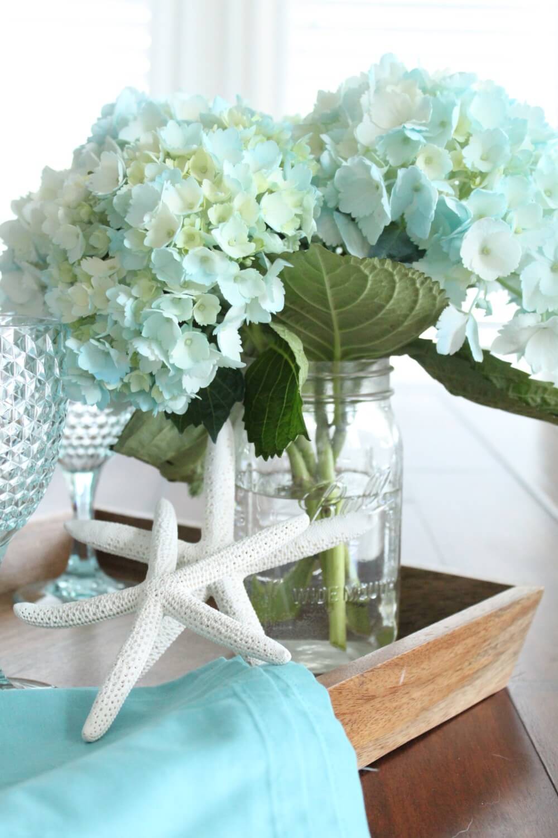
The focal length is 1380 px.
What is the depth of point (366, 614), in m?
0.779
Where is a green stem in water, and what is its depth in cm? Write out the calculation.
Pixel: (338, 551)
Endpoints: (321, 405), (340, 647)
Span in pixels = sqrt((340 - 321)**2 + (647 - 405)**2) = 243 px
Actual span ~ 13.4 cm
Depth = focal length * actual span / span in pixels = 1380 * 13.4 / 243 = 76.1 cm
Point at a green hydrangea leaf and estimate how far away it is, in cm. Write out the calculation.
Pixel: (355, 304)
Endpoints: (285, 299), (441, 311)
Span in pixels = sqrt((441 - 285)**2 + (311 - 299)**2) = 156 px
Actual span ~ 7.9 cm
Depth = focal length * actual span / span in pixels = 1380 * 7.9 / 156 = 69.9 cm
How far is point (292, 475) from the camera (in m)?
0.769
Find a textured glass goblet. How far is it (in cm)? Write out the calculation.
Pixel: (81, 489)
Endpoints: (66, 601), (95, 406)
Span in pixels = sqrt((95 - 66)**2 + (601 - 406)**2) = 197 px
Actual span ~ 13.1 cm
Depth = focal length * actual span / span in pixels = 1380 * 13.1 / 197 = 91.8 cm
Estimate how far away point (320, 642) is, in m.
0.764
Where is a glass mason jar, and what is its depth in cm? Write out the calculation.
Pixel: (328, 487)
Endpoints: (321, 670), (341, 363)
Span in pixels = sqrt((341 - 321)**2 + (670 - 363)**2) = 308 px
Actual span ~ 17.1 cm
Depth = focal length * actual span / span in pixels = 1380 * 17.1 / 308 = 76.6 cm
